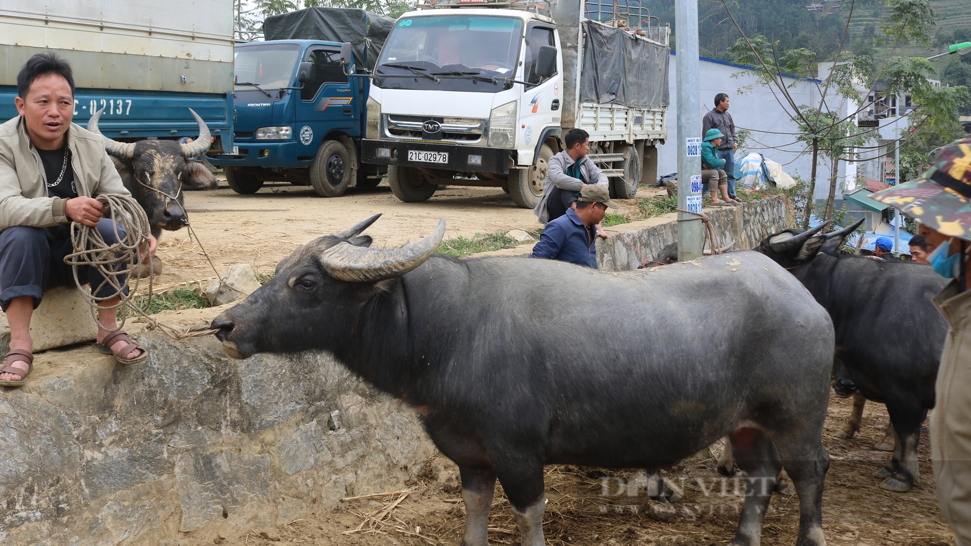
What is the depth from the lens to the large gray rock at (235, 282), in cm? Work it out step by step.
Edge pixels: (209, 301), (254, 270)
Physical span parallel to the image plane: about 33.4 cm
Span in the image = sqrt((254 - 209)^2 + (301 - 270)^2) = 55 px
Focal length: about 750 px
Depth = focal length * physical span / span in the image = 750 * 33.4 / 55 = 455.5 cm
